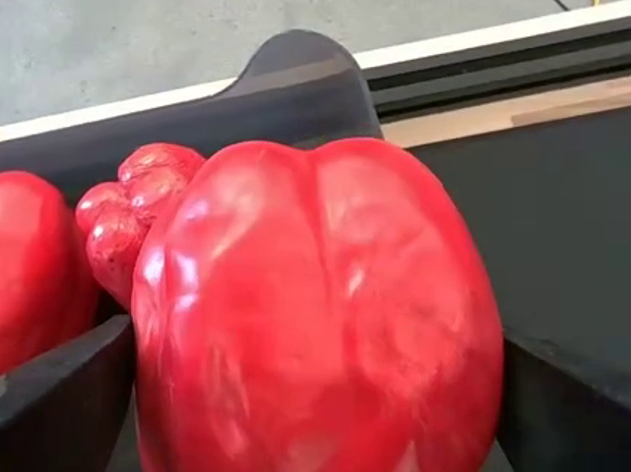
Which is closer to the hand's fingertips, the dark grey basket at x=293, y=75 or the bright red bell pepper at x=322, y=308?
the bright red bell pepper
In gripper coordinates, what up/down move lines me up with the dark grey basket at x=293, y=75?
up by 0.058 m
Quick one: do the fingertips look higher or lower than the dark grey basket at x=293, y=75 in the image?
lower
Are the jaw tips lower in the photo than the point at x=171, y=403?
no
